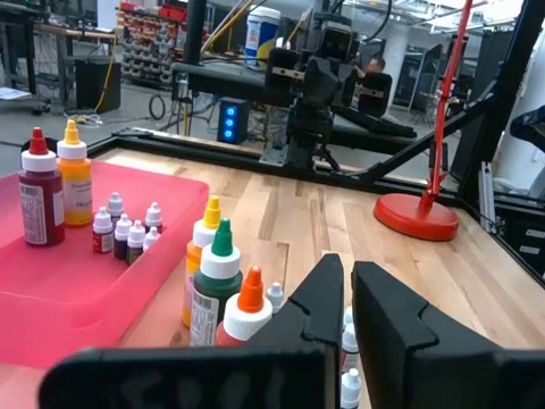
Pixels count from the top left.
If the red bottle near (40, 177) gets picked up only if it is not farther from the camera than the orange bottle near (248, 314), does the red bottle near (40, 177) get picked up?
no
Leave the rightmost of the two items and take the other. Which one gets taken, the yellow bottle near (73, 163) or the orange bottle near (248, 314)?
the yellow bottle
A cursor meant for the orange bottle near (248, 314) was placed on the red bottle near (40, 177) by mistake. Which direction, as seen in this photo, corrects it: right or left?
right
Would a student be correct in claiming the camera is closer to the yellow bottle near (73, 163) than to the orange bottle near (248, 314)?
no
Using the usual image convention with the origin at the top-left corner, which has a smaller row index: the orange bottle near (248, 314) or the yellow bottle near (73, 163)?
the yellow bottle
If you kept only the pixel columns with index below width / 2, would the red bottle near (40, 177) still be visible?
yes
